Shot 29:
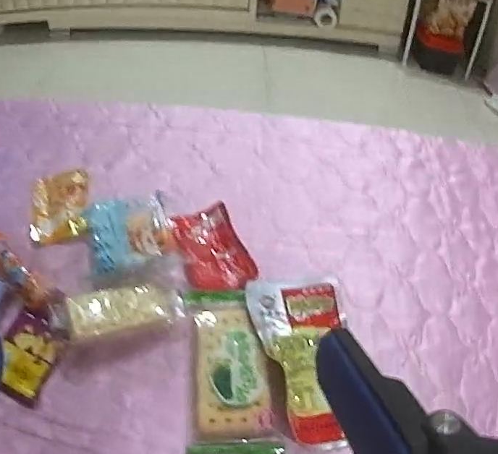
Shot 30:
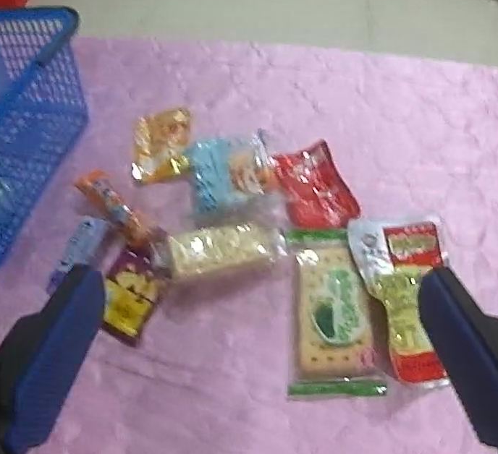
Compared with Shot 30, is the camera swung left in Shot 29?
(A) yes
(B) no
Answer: B
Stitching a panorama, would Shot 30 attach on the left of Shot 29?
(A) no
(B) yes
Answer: B
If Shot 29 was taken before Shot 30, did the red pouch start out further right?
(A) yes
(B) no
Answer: B
